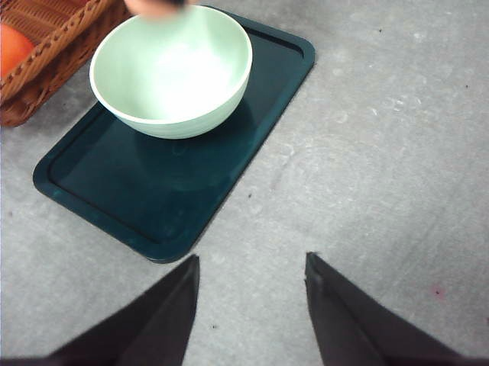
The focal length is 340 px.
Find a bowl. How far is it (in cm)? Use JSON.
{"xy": [172, 72], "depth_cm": 33.6}
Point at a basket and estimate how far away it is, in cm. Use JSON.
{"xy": [46, 53], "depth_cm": 30.2}
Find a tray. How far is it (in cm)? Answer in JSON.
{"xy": [176, 191], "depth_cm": 29.7}
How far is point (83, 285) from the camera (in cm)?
26.7
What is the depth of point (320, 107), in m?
0.335
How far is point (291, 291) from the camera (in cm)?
25.9
